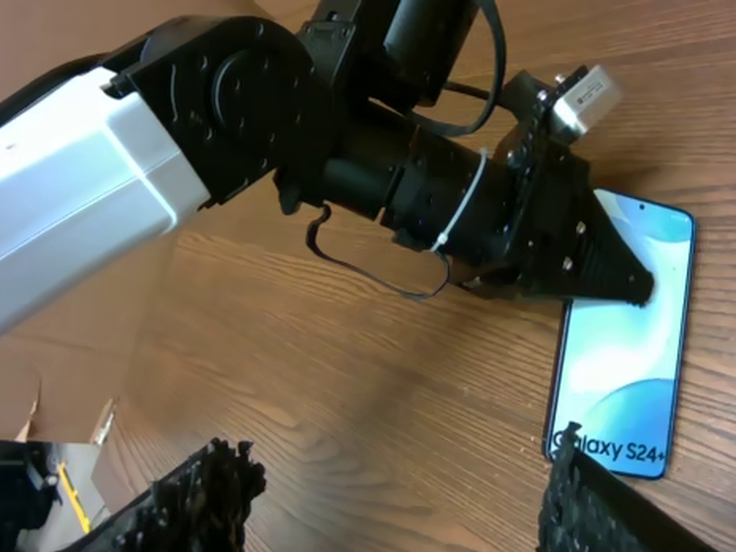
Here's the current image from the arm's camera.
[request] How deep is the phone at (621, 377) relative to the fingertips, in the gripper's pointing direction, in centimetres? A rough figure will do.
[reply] 18
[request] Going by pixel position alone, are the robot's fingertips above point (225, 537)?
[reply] yes
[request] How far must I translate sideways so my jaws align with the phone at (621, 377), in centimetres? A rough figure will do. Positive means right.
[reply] 13
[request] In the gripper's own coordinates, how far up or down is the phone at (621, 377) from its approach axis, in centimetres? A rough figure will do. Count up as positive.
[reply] -11
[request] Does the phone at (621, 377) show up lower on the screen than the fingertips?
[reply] no
